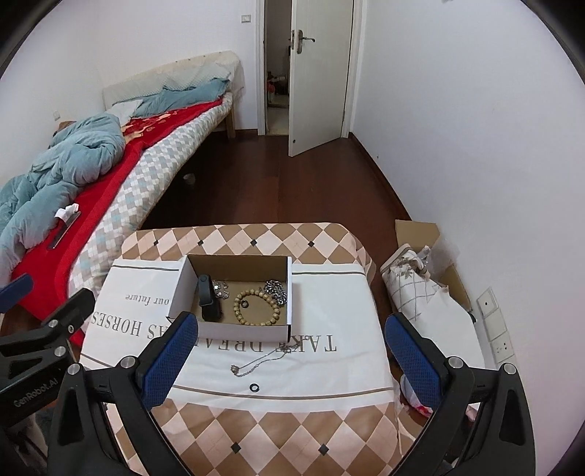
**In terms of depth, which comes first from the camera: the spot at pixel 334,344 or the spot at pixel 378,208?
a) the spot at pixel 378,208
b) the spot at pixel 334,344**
b

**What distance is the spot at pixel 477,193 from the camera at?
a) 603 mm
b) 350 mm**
a

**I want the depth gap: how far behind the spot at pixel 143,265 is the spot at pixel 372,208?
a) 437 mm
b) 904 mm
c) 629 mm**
b

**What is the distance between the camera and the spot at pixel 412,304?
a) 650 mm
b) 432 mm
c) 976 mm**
a

